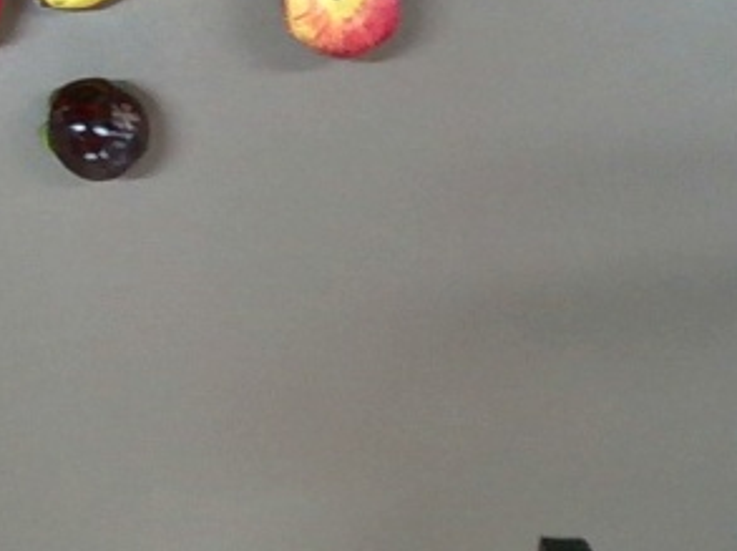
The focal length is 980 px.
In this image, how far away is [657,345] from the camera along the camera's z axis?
0.637 m

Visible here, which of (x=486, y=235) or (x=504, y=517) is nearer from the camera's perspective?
(x=486, y=235)

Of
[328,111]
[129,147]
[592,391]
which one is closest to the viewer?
[129,147]

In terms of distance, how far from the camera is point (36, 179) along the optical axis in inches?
23.70

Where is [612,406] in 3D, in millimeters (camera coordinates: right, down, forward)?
(156, 83, 644)

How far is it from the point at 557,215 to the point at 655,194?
0.062m

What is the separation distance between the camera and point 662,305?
2.071 ft

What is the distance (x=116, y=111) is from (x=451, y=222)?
21.6 centimetres

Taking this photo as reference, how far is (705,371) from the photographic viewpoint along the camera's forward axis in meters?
0.641

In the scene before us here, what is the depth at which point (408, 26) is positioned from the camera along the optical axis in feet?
1.937

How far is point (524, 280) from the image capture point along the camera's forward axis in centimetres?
62.5

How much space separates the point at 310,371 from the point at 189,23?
23.2cm

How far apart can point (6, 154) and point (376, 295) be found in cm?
25.0

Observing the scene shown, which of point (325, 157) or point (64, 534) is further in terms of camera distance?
point (64, 534)

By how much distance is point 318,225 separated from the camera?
0.613 metres

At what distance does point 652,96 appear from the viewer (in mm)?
604

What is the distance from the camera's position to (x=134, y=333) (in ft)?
2.047

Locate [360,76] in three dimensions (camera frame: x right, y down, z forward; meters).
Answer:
(-0.005, -0.123, 0.596)

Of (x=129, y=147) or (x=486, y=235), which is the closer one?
(x=129, y=147)

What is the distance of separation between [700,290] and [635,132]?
0.361 ft

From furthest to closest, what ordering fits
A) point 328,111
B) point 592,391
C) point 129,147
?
point 592,391 > point 328,111 > point 129,147

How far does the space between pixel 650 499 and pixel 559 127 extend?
253 mm

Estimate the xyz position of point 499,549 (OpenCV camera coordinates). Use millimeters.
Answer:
(86, 181, 663)
